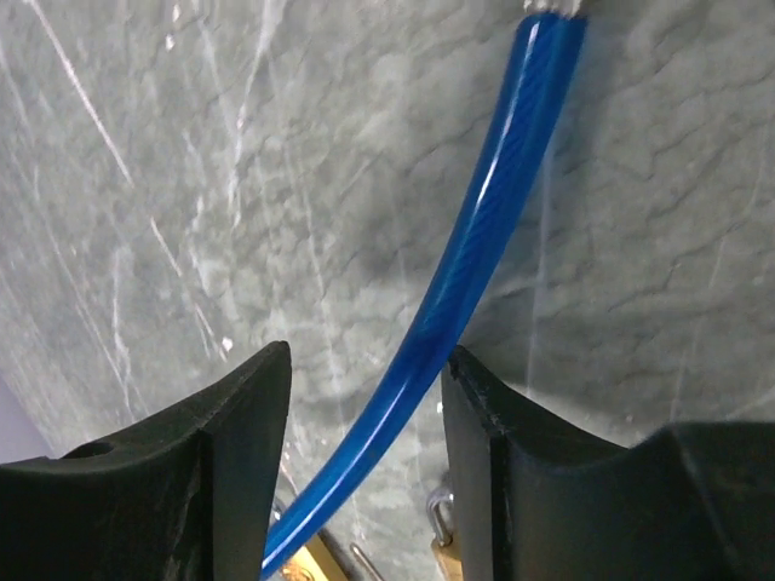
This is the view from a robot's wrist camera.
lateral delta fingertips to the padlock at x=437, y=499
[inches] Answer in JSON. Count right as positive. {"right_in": 0.9}
